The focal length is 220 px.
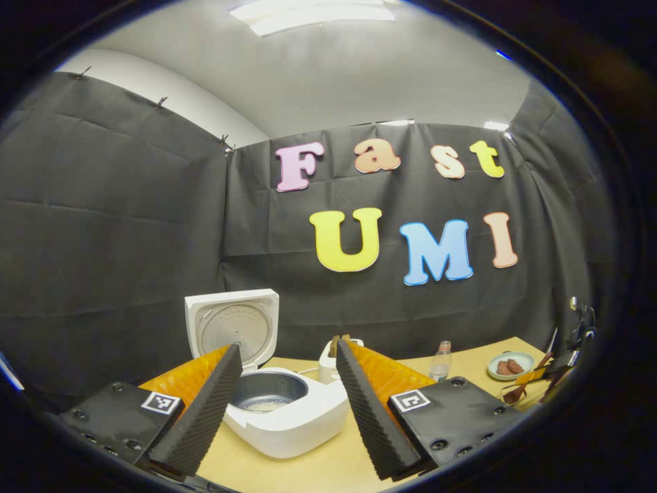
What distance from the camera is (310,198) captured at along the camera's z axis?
114.7 centimetres

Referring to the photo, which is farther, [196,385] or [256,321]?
[256,321]

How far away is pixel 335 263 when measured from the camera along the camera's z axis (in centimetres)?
103.2

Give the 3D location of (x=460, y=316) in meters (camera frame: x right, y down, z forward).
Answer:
(0.676, 0.377, 0.889)

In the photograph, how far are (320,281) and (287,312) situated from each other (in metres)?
0.248

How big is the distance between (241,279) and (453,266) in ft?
3.602

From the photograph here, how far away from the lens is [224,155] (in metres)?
1.310

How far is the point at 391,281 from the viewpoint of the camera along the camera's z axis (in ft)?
3.240

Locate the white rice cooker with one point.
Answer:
[288, 418]

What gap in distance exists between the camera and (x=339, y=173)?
1152mm

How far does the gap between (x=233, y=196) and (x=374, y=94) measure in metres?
2.343

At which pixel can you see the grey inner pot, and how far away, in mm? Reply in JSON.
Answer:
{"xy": [267, 394], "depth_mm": 499}

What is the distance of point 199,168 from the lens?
3.484 ft

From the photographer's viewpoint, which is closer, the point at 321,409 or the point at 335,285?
the point at 321,409

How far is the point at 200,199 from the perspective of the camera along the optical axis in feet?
3.449

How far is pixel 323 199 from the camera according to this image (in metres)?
1.130

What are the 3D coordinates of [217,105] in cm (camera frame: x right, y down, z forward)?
(-134.4, -217.3, 205.6)

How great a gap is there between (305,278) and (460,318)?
0.828m

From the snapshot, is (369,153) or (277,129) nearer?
(369,153)
